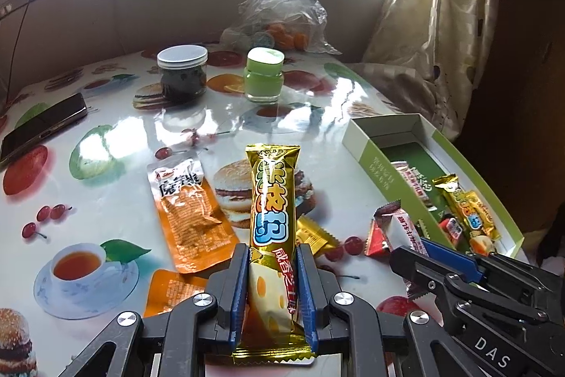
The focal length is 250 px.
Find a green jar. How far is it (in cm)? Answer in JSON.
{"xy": [264, 74], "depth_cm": 30.0}
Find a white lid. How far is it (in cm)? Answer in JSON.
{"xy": [182, 56], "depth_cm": 28.2}
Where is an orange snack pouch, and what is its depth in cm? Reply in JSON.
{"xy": [190, 215], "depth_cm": 19.6}
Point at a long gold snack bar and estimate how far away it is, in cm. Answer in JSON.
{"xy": [273, 207], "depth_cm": 12.2}
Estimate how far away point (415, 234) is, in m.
0.15
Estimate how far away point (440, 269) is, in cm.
11.4
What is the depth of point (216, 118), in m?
0.29
